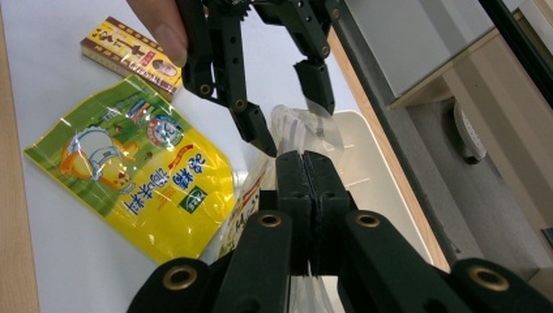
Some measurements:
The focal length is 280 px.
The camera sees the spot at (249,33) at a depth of 0.492 m.
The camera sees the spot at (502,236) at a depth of 1.559 m.
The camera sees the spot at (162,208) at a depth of 0.315 m.
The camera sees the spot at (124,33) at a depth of 0.363 m.
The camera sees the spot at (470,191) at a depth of 1.597 m.
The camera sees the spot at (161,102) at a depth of 0.349 m.
